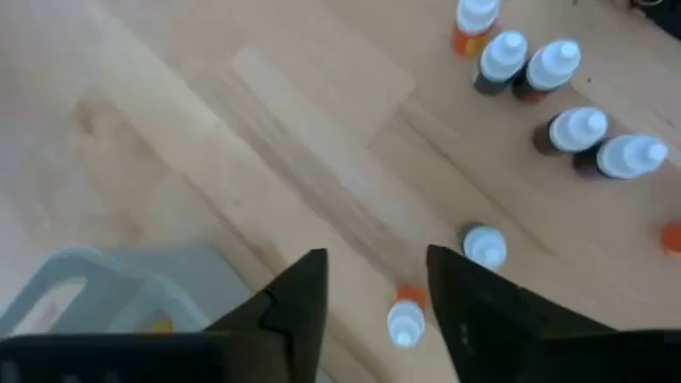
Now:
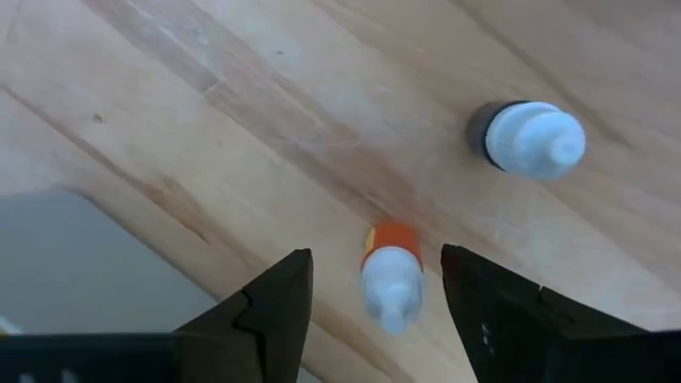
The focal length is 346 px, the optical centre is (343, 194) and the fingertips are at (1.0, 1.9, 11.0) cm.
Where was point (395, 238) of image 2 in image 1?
[409, 296]
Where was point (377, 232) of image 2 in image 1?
[398, 291]
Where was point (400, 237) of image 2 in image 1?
[412, 296]
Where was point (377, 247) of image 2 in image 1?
[397, 300]
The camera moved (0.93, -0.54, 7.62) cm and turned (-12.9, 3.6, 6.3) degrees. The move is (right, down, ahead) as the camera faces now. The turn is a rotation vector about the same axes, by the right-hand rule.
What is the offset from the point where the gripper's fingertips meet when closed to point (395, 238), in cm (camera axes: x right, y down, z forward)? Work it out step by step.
Same point in image 1: (409, 296)
Lens distortion: small
Without the rotation = (409, 296) rotated by (12.9, -3.6, -6.3) degrees = (391, 209)
Shift in y = 209 - 238 = -29 px
Pixels from centre = 209 - 194 = 15 px
Depth = (focal length · move down - pixels from centre · move ahead) / shift = (346 · (-0.54) - 15 · 7.62) / (-29) = (-186.84 - 114.3) / (-29) = -301.14 / (-29) = 10.4 cm
Right of the camera = (x - centre x) · depth / focal length = (395 - 343) · 10.4 / 346 = 1.6 cm
Down from the camera = (y - centre y) · depth / focal length = (238 - 194) · 10.4 / 346 = 1.3 cm
From the fingertips = (right, down, depth) - fingertips = (1.6, 1.3, 10.4) - (1.0, 1.9, 11.0) = (0.6, -0.6, -0.6) cm
Between the fingers? yes
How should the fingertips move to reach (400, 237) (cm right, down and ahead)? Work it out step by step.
Same point in image 1: (412, 296)
Lens distortion: small
Without the rotation = (412, 296) rotated by (12.9, -3.6, -6.3) degrees = (394, 208)
Shift in y = 208 - 237 = -29 px
Pixels from centre = 208 - 194 = 14 px
Depth = (focal length · move down - pixels from centre · move ahead) / shift = (346 · (-0.54) - 14 · 7.62) / (-29) = (-186.84 - 106.68) / (-29) = -293.52 / (-29) = 10.1 cm
Right of the camera = (x - centre x) · depth / focal length = (400 - 343) · 10.1 / 346 = 1.7 cm
Down from the camera = (y - centre y) · depth / focal length = (237 - 194) · 10.1 / 346 = 1.3 cm
From the fingertips = (right, down, depth) - fingertips = (1.7, 1.3, 10.1) - (1.0, 1.9, 11.0) = (0.7, -0.6, -0.9) cm
Between the fingers? yes
